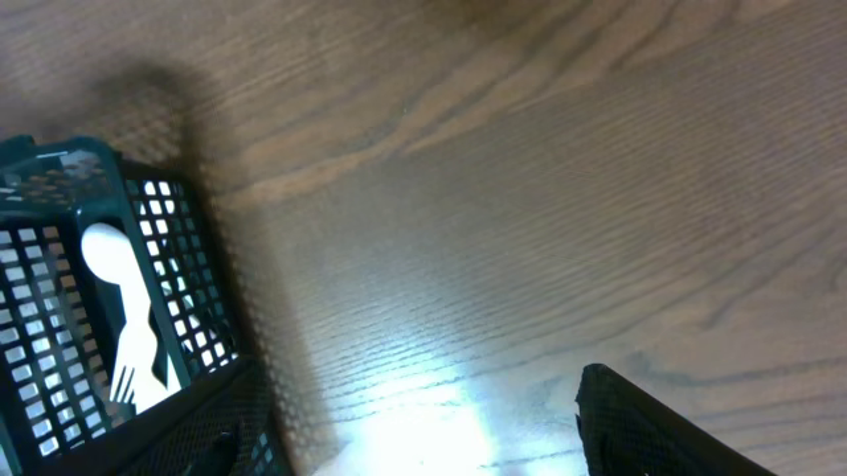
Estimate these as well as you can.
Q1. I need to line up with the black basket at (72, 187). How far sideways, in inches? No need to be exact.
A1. That's 9 inches to the left.

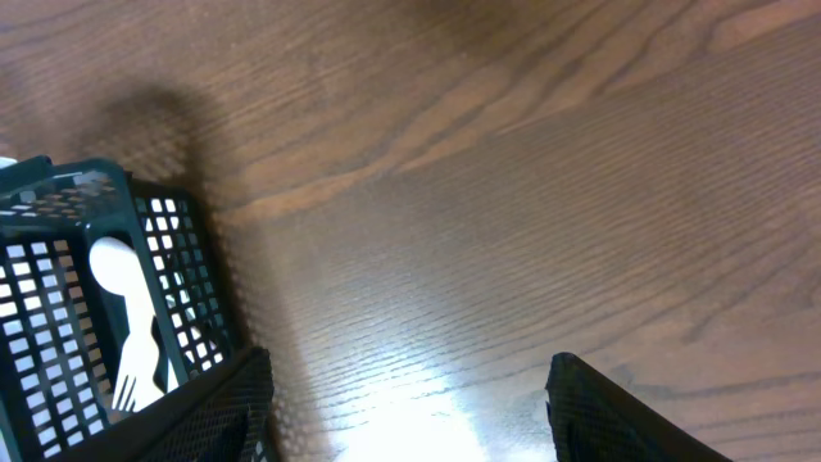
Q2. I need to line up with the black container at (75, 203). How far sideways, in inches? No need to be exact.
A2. That's 9 inches to the left.

